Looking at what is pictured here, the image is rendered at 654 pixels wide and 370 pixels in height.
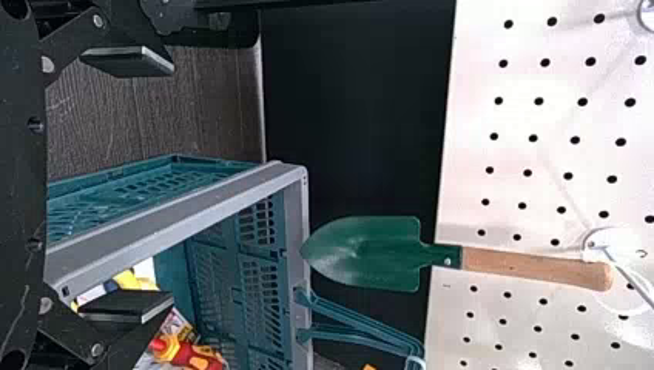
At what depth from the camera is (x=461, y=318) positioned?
1.192 feet

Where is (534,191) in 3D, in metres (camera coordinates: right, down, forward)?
(0.191, 0.007, 0.305)

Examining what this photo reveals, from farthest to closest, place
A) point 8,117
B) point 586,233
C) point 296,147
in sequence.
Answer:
point 296,147 → point 586,233 → point 8,117

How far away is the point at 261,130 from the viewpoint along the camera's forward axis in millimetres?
577

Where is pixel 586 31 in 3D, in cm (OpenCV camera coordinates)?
(20.6, -12.1, 26.3)

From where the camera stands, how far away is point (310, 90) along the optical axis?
51.7 centimetres

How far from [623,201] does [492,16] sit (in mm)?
194

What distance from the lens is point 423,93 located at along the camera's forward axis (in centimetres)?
44.7

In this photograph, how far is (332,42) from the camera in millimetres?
481

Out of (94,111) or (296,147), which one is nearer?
(94,111)

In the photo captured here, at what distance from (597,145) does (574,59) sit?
7.5 centimetres

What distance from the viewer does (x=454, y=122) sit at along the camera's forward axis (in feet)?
1.033

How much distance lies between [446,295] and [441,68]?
0.280 m

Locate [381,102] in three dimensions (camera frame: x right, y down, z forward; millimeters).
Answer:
(77, -115, 473)

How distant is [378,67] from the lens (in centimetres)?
46.2

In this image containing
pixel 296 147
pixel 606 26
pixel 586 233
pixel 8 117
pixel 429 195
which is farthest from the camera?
pixel 296 147

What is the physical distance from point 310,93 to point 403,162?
0.584 ft

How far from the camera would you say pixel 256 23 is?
515 millimetres

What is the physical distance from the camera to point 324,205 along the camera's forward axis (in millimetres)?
564

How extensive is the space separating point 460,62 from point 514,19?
0.052m

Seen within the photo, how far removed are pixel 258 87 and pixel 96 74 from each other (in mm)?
275

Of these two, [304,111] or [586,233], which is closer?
[586,233]

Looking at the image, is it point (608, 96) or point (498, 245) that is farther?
point (498, 245)
